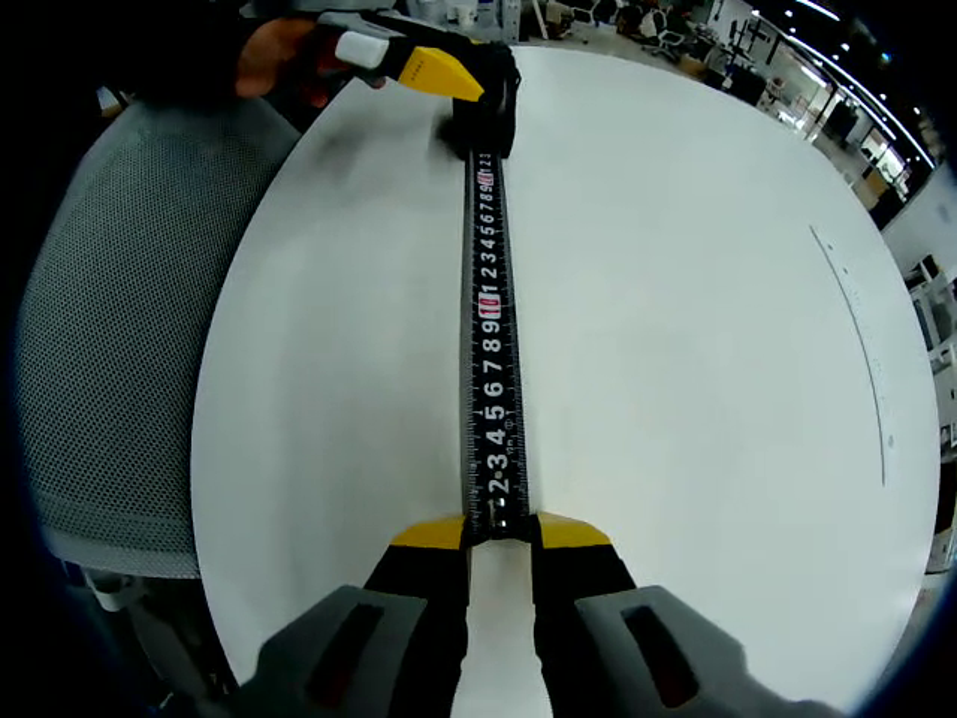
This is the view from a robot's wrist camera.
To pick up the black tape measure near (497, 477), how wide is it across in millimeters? 23mm or so.
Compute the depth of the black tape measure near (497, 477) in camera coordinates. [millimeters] Depth: 119mm.
